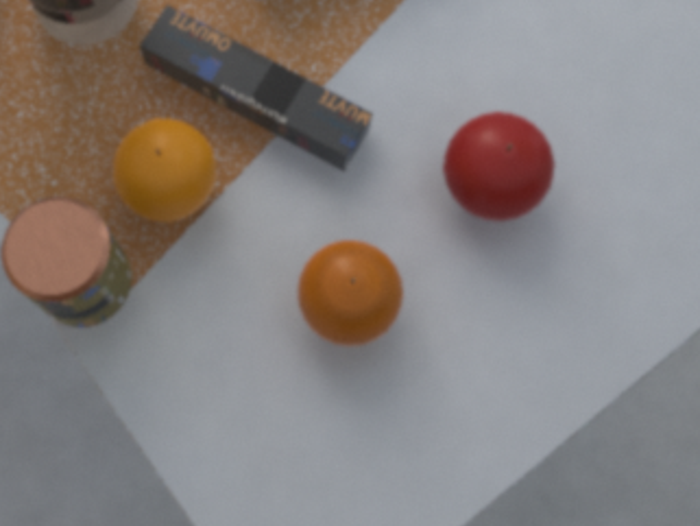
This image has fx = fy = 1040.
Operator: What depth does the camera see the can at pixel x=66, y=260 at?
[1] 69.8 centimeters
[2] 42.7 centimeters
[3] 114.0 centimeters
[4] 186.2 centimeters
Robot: [1] 69.8 centimeters
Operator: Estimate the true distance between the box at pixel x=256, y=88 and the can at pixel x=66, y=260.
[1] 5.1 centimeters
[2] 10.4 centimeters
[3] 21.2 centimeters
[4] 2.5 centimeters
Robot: [3] 21.2 centimeters
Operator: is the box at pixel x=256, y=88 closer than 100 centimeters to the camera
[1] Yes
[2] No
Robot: [1] Yes
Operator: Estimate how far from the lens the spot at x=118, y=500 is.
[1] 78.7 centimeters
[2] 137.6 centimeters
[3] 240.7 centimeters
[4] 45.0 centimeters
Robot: [2] 137.6 centimeters
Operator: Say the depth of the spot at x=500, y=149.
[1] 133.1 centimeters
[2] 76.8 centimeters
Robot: [2] 76.8 centimeters
